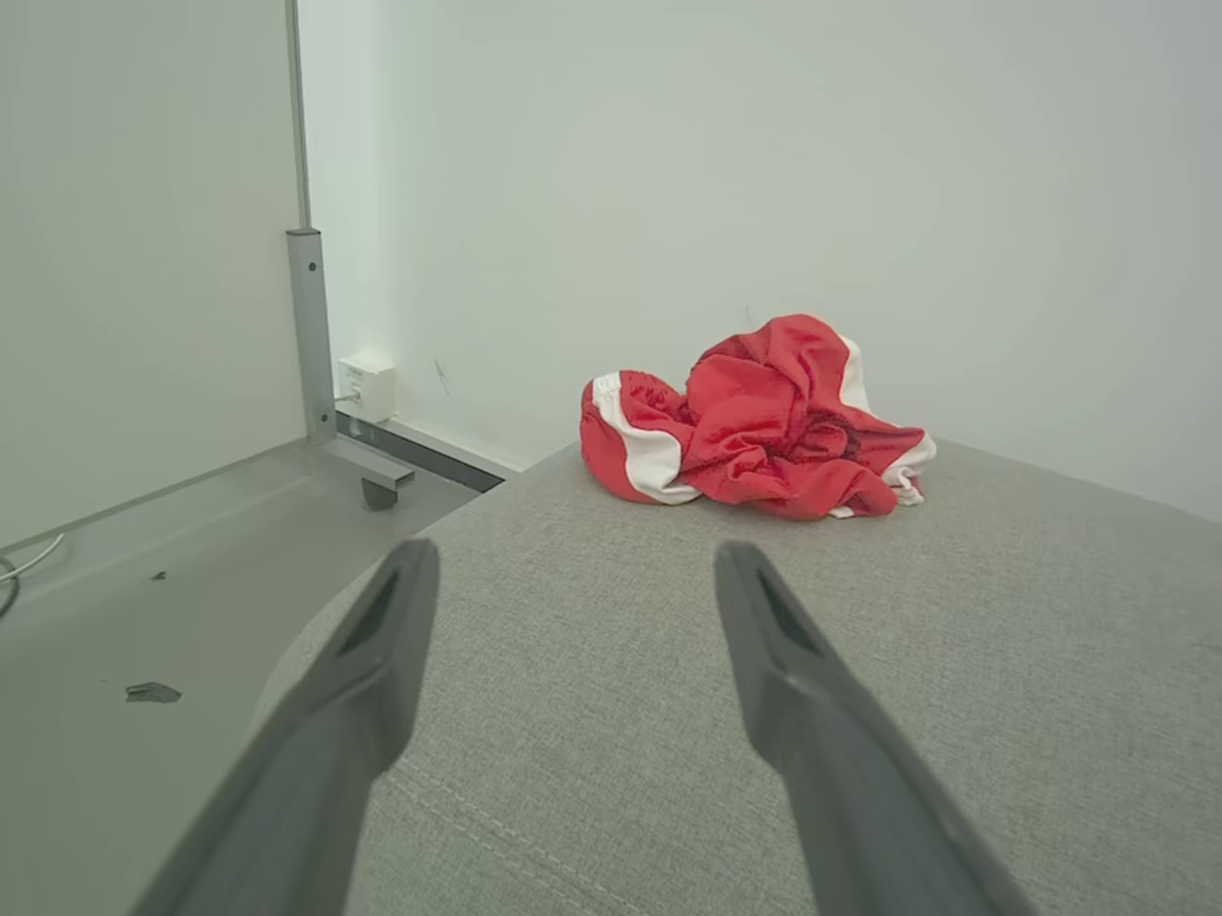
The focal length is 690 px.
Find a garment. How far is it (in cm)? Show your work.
Position in the image: (757, 421)
Opposite edges: (581, 418), (879, 418)
Span in the image = 879 - 581 = 298 px
Physical span ≈ 18.6 cm
Distance = focal length × physical span / span in the image = 690 × 18.6 / 298 = 43.1 cm
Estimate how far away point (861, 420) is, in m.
0.42
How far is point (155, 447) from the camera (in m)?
0.84
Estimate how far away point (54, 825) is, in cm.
55.2
